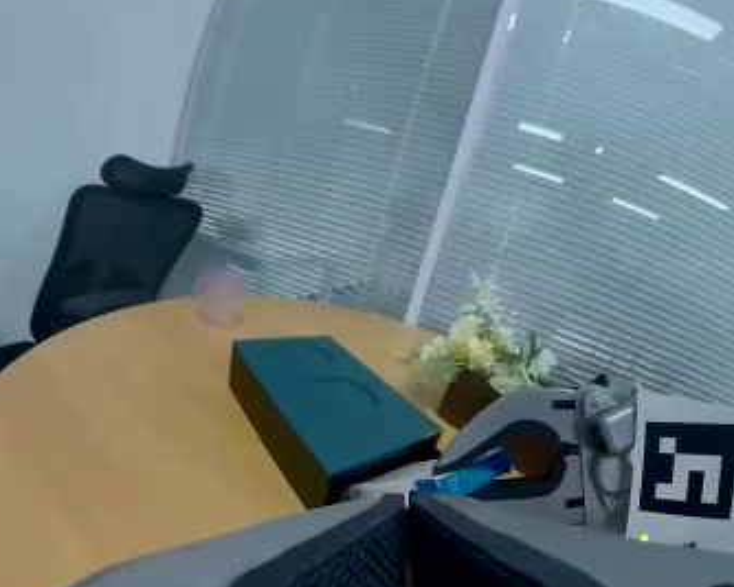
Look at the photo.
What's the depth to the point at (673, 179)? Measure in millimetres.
~607 mm

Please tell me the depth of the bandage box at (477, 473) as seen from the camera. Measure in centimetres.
~21.2 cm

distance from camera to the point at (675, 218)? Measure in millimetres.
~616 mm

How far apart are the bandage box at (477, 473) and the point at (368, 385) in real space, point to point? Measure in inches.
~7.7 in

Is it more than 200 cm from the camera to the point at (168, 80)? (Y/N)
N

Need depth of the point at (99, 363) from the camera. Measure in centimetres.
~37.6 cm

